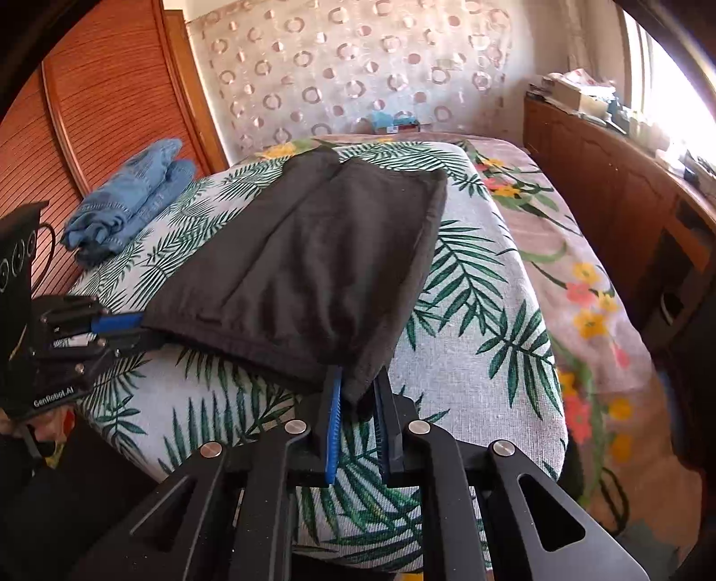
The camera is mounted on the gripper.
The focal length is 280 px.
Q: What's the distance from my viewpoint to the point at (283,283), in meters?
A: Estimated at 0.163 m.
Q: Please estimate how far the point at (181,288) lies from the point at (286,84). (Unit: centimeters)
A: Around 193.9 cm, point to point.
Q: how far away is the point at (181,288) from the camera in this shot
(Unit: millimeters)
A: It's roughly 167 mm from the lens.
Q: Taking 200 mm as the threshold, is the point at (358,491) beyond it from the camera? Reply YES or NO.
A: NO
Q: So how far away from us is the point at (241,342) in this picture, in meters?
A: Roughly 0.140 m from the viewpoint.
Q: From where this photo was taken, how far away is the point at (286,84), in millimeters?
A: The camera is 1368 mm from the point at (286,84).
